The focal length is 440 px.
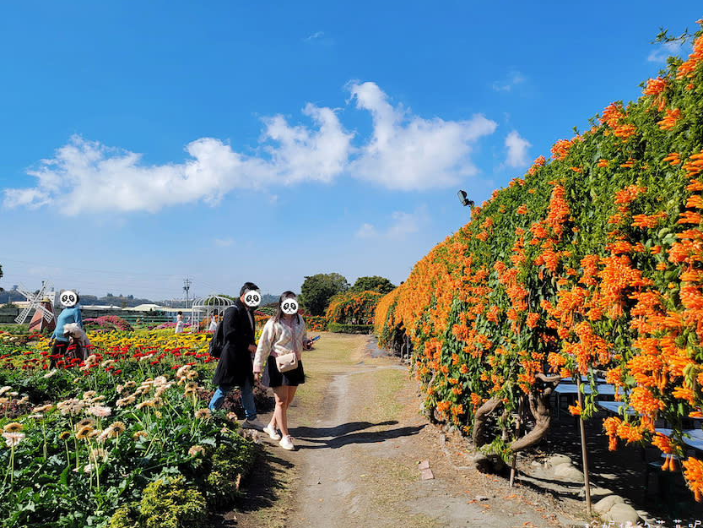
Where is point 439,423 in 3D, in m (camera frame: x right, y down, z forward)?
(1.26, 2.28, 6.33)

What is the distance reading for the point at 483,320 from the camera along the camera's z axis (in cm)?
456

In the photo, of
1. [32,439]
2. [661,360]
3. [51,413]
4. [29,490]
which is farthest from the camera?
[51,413]

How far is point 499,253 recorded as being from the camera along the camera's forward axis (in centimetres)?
458

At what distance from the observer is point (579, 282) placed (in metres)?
3.17

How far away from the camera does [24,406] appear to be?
6.22m

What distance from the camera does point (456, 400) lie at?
5.27 meters

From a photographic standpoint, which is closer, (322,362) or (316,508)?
(316,508)

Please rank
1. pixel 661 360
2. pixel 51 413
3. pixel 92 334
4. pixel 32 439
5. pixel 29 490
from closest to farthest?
pixel 661 360
pixel 29 490
pixel 32 439
pixel 51 413
pixel 92 334

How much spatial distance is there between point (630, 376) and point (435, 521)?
2.02 metres

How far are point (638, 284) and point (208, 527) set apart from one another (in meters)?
3.28

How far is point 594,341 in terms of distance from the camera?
284 cm

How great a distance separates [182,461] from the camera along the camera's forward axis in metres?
3.84

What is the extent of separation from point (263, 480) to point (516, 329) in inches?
114

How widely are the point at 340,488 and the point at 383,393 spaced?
4.78 metres

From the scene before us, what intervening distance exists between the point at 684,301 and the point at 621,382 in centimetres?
84

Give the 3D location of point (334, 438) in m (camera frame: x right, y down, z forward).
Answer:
(-0.23, 2.42, 6.18)

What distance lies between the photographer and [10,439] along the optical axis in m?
3.14

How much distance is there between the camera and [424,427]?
6408mm

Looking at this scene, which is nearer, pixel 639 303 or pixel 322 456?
pixel 639 303

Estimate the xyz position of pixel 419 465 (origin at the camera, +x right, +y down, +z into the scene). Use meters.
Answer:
(0.76, 2.25, 4.97)

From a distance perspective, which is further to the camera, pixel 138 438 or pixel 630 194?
pixel 138 438

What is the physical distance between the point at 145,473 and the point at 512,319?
11.1 ft
